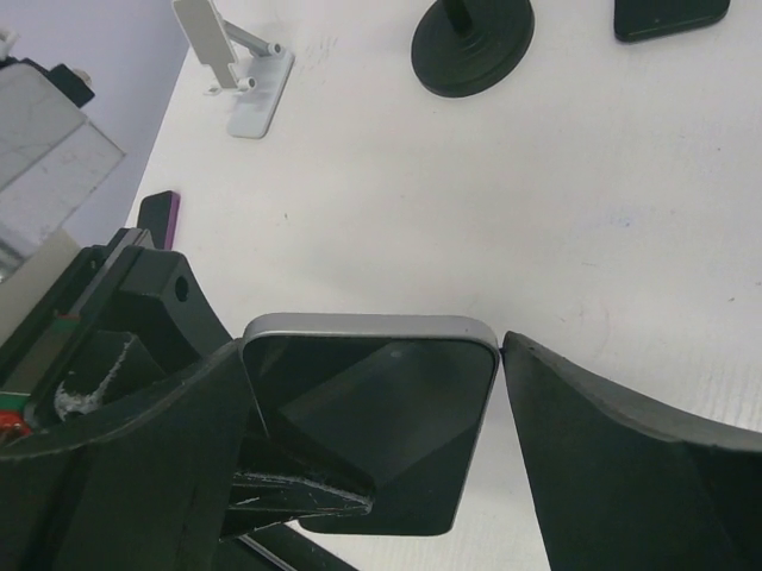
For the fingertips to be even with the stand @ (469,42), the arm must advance 341 millimetres.
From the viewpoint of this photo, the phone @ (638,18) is 342 millimetres away.
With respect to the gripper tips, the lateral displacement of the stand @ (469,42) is 77 millimetres to the right.
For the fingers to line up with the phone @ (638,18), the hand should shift 192 millimetres to the right.
